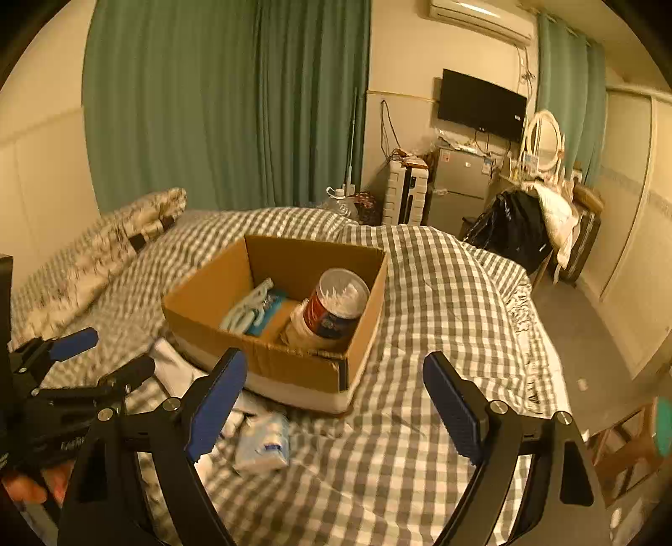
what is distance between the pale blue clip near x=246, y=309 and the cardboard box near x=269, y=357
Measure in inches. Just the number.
7.1
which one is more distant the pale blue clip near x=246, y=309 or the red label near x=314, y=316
pale blue clip
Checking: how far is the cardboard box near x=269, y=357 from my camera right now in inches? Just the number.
8.0
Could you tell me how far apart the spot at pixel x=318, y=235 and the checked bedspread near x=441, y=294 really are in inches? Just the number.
10.4
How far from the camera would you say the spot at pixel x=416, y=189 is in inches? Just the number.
62.8
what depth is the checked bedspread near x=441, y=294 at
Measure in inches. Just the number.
13.4
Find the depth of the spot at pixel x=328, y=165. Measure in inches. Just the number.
82.5
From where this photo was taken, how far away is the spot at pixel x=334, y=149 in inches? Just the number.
79.2
